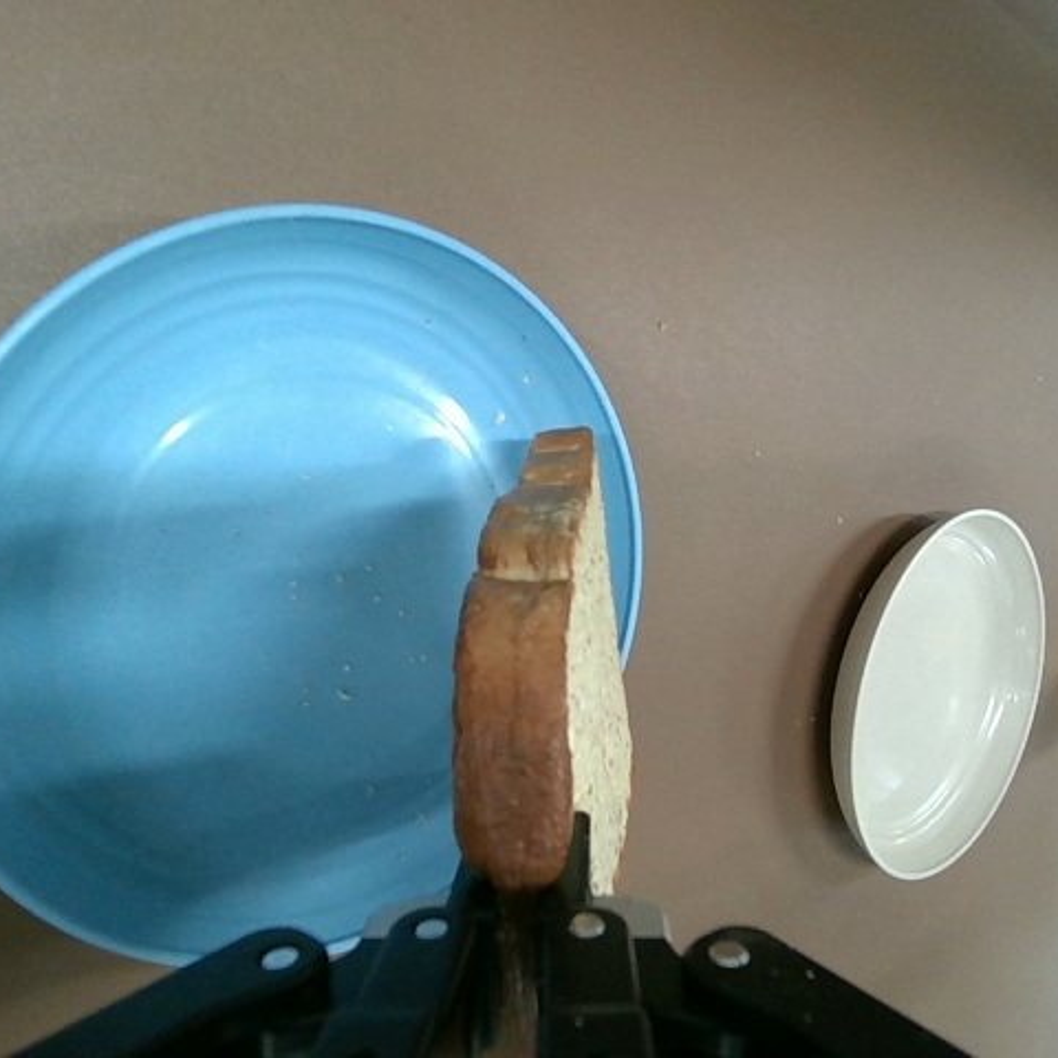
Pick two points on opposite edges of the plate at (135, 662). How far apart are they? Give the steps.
True size: about 18.8 cm
Edges: (1, 887), (497, 267)
Apparent size = sqrt((497 - 1)^2 + (887 - 267)^2) = 794 px
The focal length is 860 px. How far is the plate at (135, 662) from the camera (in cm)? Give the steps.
Distance from the camera = focal length * true size / apparent size = 860 * 18.8 / 794 = 20.4 cm
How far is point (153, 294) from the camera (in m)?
0.20
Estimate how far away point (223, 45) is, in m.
0.21
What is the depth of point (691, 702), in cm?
35.8
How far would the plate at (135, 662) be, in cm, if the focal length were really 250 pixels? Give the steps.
Distance from the camera = focal length * true size / apparent size = 250 * 18.8 / 794 = 5.9 cm
